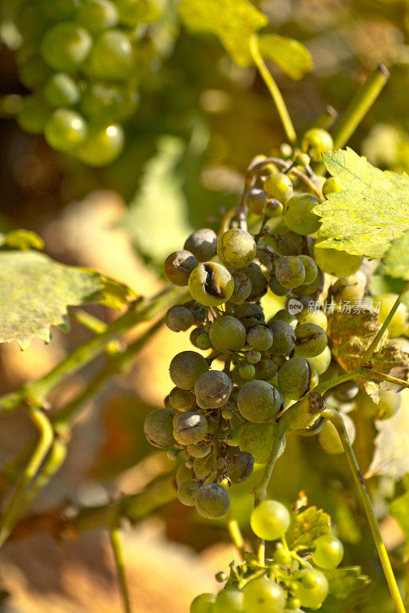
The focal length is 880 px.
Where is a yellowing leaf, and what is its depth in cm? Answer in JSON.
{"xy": [286, 54], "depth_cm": 38.0}
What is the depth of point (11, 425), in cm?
47.0
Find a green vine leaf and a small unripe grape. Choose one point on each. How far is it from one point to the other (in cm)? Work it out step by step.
Green vine leaf: pixel (308, 527), depth ≈ 26.2 cm
Small unripe grape: pixel (336, 261), depth ≈ 26.5 cm
Difference in the image plane ≈ 8.0 cm
Depth difference = 26.5 − 26.2 = 0.3 cm
Distance = √(difference in the image plane² + depth difference²) = √(8.0² + 0.3²) = 8.0 cm
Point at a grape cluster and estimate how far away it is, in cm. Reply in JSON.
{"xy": [243, 336], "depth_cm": 25.2}
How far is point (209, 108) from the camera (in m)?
0.505
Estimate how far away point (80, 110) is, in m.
0.395
